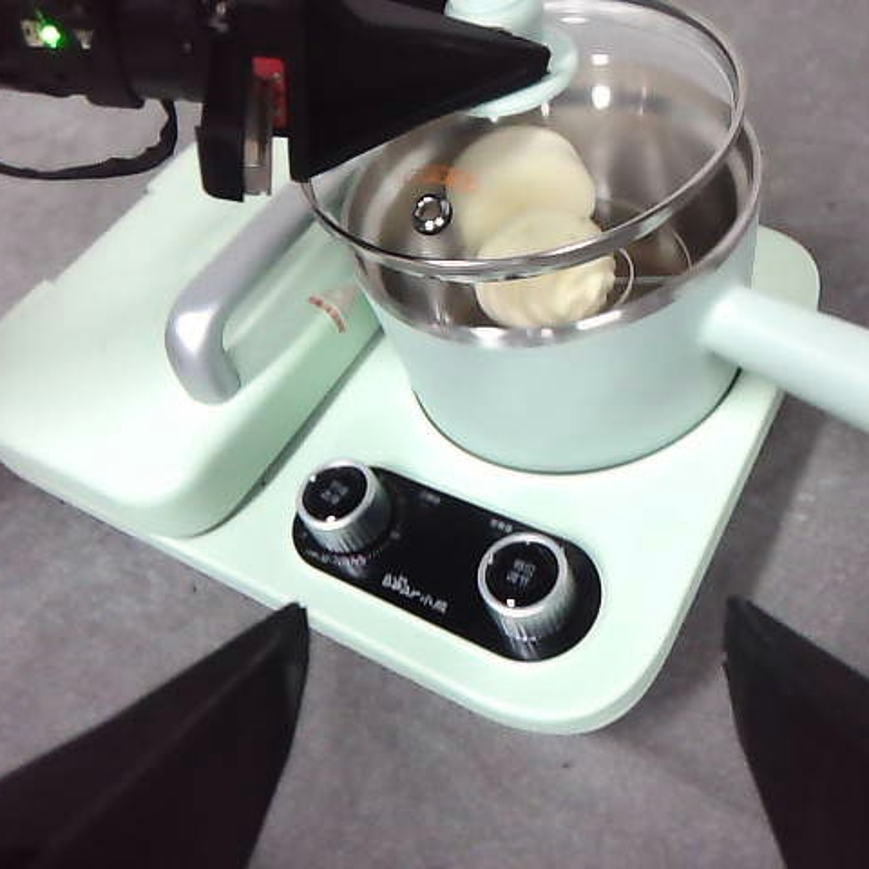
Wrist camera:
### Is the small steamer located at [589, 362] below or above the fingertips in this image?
above

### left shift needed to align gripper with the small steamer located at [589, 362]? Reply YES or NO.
NO

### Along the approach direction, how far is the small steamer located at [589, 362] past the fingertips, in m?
about 0.161 meters

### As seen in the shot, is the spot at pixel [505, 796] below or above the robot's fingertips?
below

